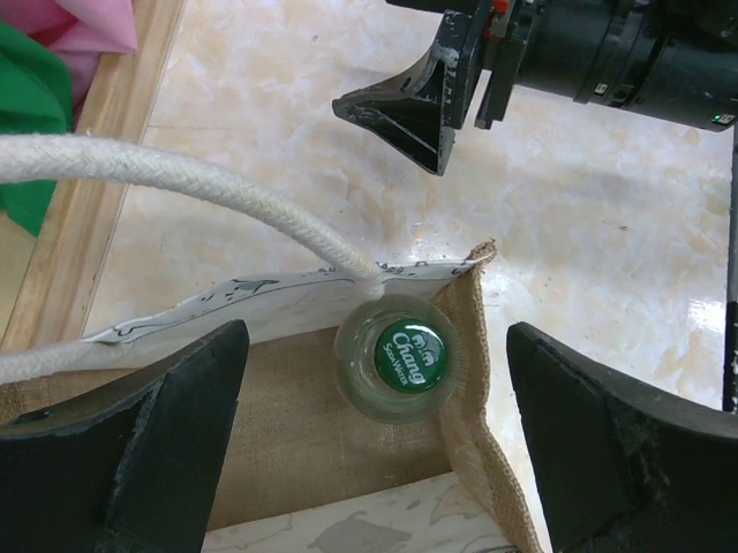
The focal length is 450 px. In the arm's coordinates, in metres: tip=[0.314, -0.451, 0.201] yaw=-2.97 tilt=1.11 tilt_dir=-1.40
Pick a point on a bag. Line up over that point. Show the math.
Bag: pixel (303, 449)
Going straight down, the gripper lands at: (378, 338)
Error right in the picture ≈ -0.056 m
Error up in the picture ≈ -0.059 m
Picture right, in the arm's axes = (cos(yaw), sin(yaw)) = (cos(-2.97), sin(-2.97)) = (-0.985, -0.171)
Picture up, in the arm's axes = (-sin(yaw), cos(yaw)) = (0.171, -0.985)
Move = error right * picture right + error up * picture up = -0.056 * (-0.985, -0.171) + (-0.059) * (0.171, -0.985) = (0.045, 0.068) m
Goal = tip + move = (0.314, -0.451) + (0.045, 0.068) = (0.359, -0.383) m
Length of the move = sqrt(0.045^2 + 0.068^2) = 0.082 m
Lined up already (within 0.02 m)? 0.082 >= 0.02, so no
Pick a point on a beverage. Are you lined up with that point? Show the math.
Beverage: pixel (398, 346)
Going straight down, the gripper lands at: (378, 338)
Error right in the picture ≈ 0.007 m
Error up in the picture ≈ -0.003 m
Picture right, in the arm's axes = (cos(yaw), sin(yaw)) = (cos(-2.97), sin(-2.97)) = (-0.985, -0.171)
Picture up, in the arm's axes = (-sin(yaw), cos(yaw)) = (0.171, -0.985)
Move = error right * picture right + error up * picture up = 0.007 * (-0.985, -0.171) + (-0.003) * (0.171, -0.985) = (-0.007, 0.002) m
Goal = tip + move = (0.314, -0.451) + (-0.007, 0.002) = (0.307, -0.449) m
Length of the move = sqrt((-0.007)^2 + 0.002^2) = 0.007 m
Lined up (within 0.02 m)? 0.007 < 0.02, so yes
